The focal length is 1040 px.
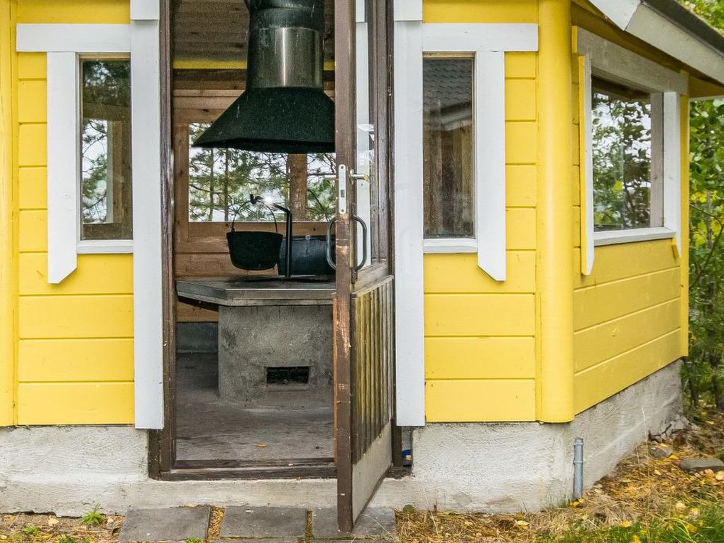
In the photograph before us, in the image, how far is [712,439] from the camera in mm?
6536

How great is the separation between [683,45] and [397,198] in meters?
1.64

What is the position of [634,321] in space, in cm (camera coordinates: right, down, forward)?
(146, 26, 565)

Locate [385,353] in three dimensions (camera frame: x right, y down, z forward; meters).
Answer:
(0.10, 0.33, 4.26)

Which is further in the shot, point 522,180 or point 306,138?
point 306,138

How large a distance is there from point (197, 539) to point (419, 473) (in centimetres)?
105

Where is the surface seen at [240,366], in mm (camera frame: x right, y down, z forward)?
(-713, 557, 6131)

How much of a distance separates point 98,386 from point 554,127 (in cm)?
229

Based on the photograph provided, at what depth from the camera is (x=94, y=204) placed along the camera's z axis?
4525 mm

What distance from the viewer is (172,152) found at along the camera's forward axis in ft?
14.6

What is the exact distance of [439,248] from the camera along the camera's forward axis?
4600 mm

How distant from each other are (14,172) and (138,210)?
22.1 inches

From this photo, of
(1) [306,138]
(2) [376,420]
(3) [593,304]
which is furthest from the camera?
(1) [306,138]

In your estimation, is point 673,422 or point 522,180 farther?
point 673,422

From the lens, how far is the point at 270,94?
20.2 feet

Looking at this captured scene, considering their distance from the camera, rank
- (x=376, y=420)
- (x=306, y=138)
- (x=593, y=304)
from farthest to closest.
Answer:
(x=306, y=138) > (x=593, y=304) > (x=376, y=420)

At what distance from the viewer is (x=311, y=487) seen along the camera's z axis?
14.9ft

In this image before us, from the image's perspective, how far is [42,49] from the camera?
14.5ft

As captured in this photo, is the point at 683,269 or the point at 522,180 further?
the point at 683,269

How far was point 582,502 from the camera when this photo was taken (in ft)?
15.6

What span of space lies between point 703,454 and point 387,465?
2.40 metres

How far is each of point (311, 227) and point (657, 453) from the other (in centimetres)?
424

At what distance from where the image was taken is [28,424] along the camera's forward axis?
14.9 feet
